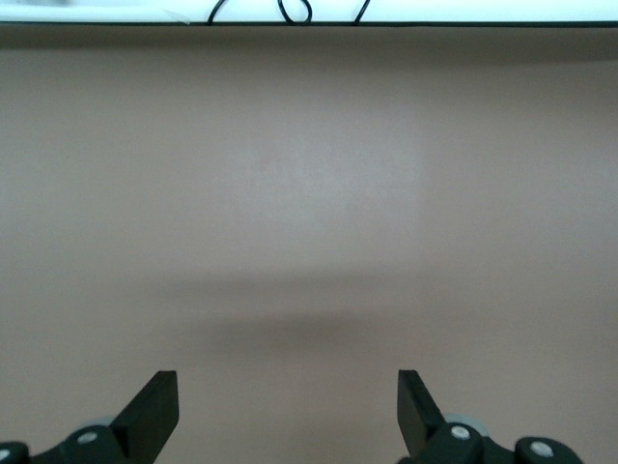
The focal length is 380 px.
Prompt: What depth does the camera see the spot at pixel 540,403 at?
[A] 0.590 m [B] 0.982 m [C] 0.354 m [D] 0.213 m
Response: A

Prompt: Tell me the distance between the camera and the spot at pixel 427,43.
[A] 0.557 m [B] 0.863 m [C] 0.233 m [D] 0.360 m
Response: A

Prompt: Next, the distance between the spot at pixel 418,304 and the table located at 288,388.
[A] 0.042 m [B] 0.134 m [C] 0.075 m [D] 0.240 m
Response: D

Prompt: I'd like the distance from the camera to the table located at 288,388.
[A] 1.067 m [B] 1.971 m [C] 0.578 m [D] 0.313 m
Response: C

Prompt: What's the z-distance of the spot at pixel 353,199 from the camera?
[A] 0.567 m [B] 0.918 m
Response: A

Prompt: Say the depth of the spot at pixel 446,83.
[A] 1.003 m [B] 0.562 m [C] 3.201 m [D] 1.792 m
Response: B

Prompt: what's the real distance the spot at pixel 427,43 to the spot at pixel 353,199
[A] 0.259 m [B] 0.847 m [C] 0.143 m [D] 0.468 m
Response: A

